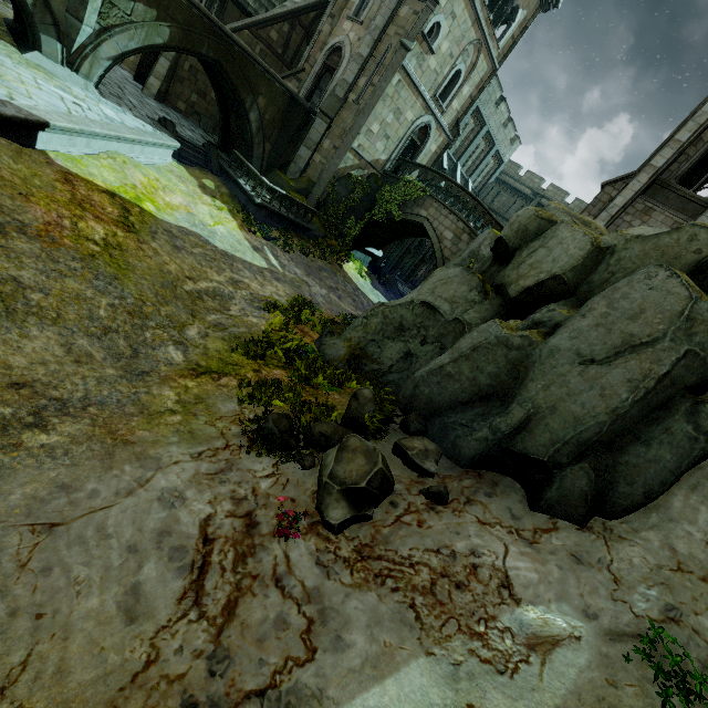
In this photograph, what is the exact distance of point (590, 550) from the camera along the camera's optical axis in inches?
180

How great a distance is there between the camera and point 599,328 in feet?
17.6

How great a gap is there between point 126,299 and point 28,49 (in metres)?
12.4

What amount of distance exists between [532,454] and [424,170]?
66.4 feet

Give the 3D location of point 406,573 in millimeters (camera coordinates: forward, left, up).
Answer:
(4188, -622, -2598)

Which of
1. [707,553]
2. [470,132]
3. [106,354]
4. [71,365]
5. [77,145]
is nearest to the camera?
[707,553]

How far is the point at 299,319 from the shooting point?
1122cm

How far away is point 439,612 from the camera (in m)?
3.87

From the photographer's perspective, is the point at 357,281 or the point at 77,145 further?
the point at 357,281

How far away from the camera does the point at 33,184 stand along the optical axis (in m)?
8.07

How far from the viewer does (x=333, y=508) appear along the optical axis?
4598 mm

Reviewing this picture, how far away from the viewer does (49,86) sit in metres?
11.3

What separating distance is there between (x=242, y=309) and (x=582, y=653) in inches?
407

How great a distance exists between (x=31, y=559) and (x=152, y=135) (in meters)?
16.1

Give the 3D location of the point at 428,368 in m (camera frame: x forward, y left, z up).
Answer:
(6.92, -1.46, -0.29)

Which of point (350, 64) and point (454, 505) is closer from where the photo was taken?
point (454, 505)

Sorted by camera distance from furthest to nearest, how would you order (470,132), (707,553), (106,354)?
1. (470,132)
2. (106,354)
3. (707,553)

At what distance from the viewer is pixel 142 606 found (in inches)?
136

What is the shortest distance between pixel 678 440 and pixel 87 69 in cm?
2067

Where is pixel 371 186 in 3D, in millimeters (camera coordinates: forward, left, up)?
(21688, -1050, 10268)

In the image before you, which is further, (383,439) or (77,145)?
(77,145)

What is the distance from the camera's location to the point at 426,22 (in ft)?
58.4

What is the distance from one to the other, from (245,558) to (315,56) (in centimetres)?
2642
